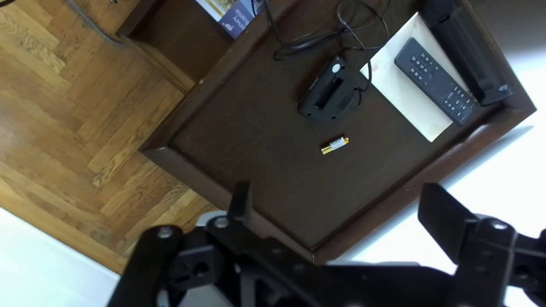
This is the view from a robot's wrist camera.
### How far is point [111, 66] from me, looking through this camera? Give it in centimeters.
114.1 cm

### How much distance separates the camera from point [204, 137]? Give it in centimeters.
53.3 cm

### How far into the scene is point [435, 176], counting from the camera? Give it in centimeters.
56.8 cm

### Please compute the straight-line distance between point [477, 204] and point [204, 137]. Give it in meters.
0.509 m

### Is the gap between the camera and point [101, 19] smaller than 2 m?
yes

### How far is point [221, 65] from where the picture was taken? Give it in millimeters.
456 mm

